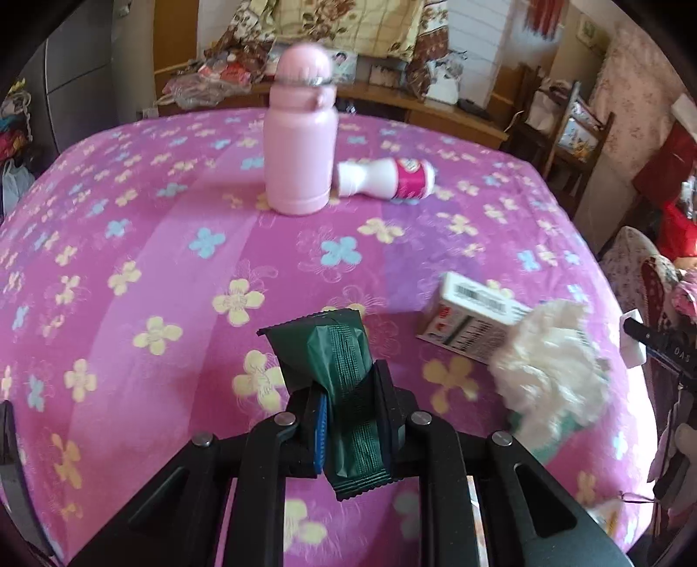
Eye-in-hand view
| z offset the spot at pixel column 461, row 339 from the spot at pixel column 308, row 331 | 7.6 cm. |
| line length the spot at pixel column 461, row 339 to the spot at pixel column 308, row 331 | 12.3 cm. |
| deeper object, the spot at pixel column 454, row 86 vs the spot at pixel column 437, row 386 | The spot at pixel column 454, row 86. |
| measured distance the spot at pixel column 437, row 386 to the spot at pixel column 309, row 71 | 25.6 cm. |
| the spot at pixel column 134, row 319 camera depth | 16.7 cm. |
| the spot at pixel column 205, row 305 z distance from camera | 18.6 cm. |
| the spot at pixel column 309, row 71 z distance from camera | 15.0 cm. |
